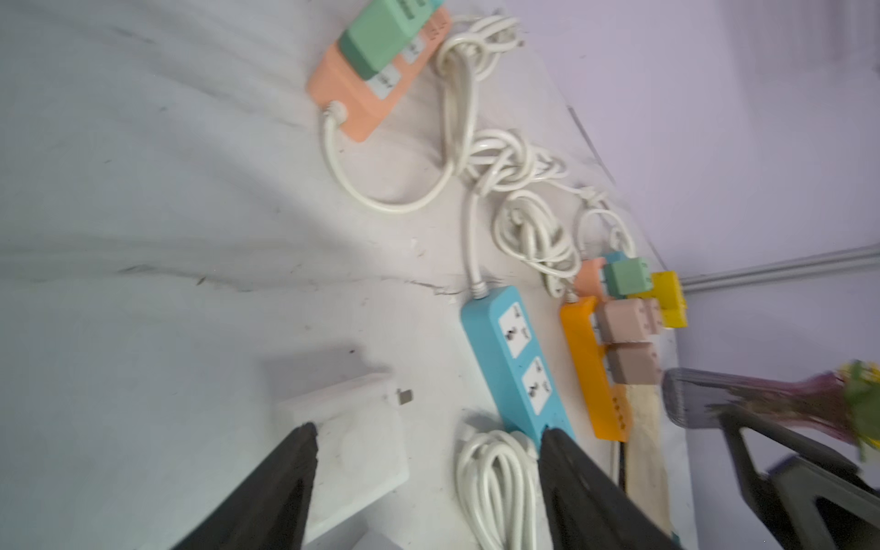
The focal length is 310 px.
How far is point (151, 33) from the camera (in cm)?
15.3
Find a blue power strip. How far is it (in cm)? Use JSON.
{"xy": [496, 323], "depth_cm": 24.1}
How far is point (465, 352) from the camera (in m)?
0.26
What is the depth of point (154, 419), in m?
0.13
